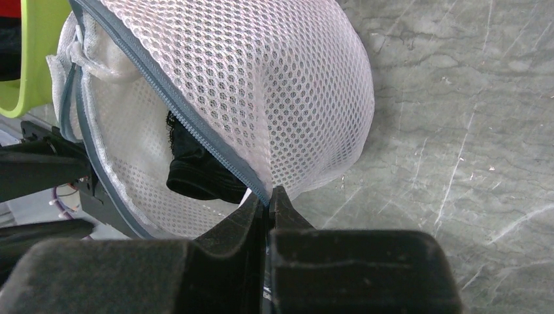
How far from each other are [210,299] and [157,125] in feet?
0.675

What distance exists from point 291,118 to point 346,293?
116 mm

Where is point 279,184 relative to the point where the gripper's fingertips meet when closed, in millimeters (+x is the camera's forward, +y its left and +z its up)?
(2, -4, 4)

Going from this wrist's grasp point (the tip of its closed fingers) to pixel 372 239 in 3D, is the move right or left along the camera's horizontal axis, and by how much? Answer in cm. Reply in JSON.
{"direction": "right", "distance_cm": 1.6}

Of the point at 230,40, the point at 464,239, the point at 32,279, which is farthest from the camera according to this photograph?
the point at 464,239

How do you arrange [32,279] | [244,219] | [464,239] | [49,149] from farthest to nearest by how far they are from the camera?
[49,149], [464,239], [244,219], [32,279]

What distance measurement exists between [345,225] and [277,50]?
170 millimetres

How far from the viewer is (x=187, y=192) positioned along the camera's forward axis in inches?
8.77

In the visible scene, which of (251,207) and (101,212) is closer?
(251,207)

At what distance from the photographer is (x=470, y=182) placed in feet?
0.630

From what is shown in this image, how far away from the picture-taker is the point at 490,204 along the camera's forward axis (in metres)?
0.190

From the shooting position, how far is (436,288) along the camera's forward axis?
3.0cm

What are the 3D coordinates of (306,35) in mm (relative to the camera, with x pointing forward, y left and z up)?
(144, -13, 61)

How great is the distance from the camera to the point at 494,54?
169 millimetres

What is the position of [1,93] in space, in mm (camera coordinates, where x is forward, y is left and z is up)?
(355, 355, 79)

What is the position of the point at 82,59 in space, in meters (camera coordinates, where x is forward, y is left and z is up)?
(0.171, 0.122, 0.058)

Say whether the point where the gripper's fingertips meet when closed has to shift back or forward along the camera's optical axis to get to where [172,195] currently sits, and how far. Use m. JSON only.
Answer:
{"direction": "forward", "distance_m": 0.074}

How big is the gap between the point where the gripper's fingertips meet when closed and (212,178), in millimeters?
92

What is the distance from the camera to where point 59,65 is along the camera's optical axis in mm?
178

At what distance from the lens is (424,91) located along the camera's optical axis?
19.2 cm

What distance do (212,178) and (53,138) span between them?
369mm

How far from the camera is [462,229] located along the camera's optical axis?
0.663 feet

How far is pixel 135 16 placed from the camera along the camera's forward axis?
0.352ft

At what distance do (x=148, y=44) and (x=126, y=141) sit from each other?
0.433 ft

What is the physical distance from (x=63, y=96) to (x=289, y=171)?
163mm

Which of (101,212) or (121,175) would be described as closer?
(121,175)
